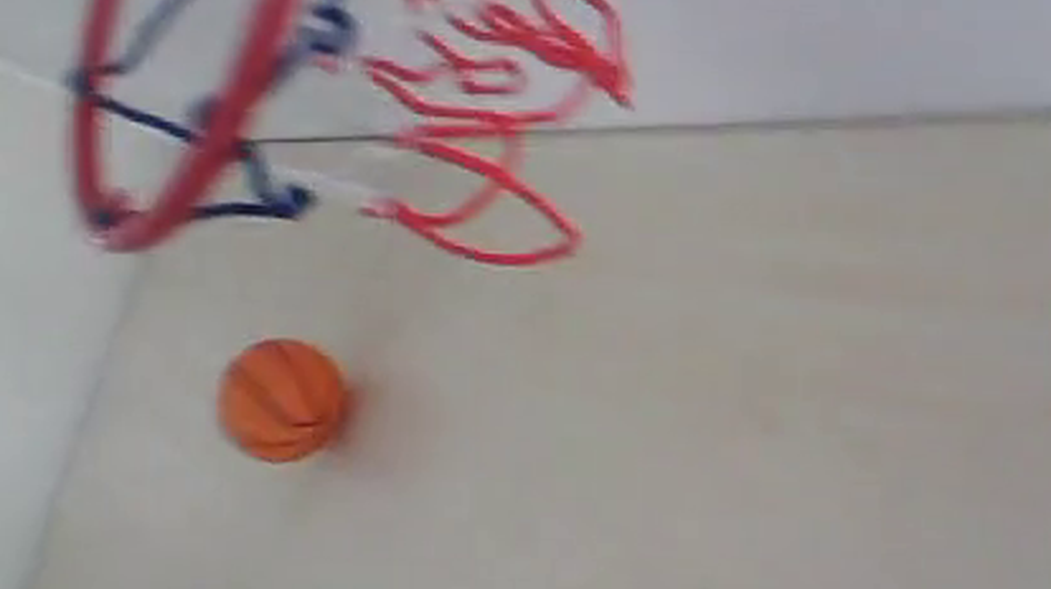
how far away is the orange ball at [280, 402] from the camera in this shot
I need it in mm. That's 606mm.
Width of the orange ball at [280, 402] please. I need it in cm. 6.3cm, roughly.
